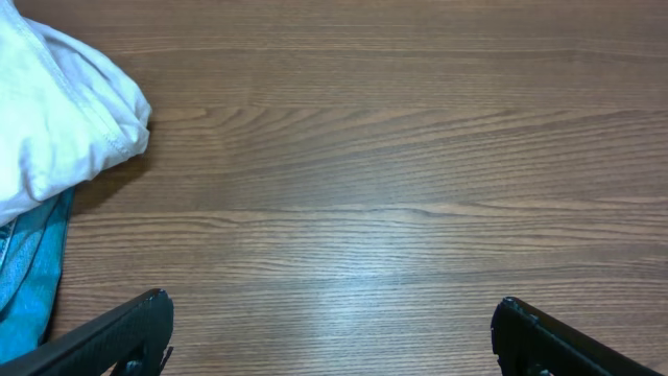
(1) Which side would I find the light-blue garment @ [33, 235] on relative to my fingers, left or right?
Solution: left
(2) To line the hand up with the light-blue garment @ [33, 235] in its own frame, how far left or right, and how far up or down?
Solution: left 10.2 in and down 3.6 in
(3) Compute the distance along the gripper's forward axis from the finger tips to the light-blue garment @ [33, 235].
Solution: about 6.7 in
